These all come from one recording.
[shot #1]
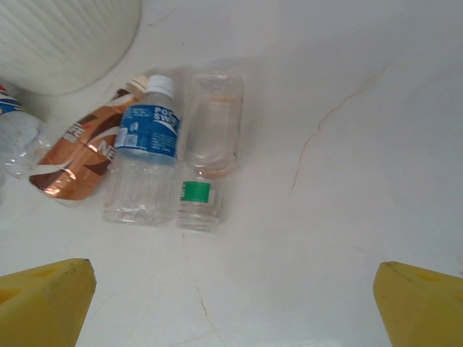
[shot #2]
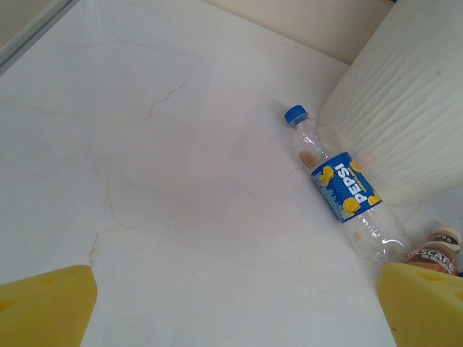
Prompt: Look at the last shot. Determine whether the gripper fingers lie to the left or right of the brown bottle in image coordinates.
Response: left

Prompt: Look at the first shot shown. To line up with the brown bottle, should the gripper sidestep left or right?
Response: left

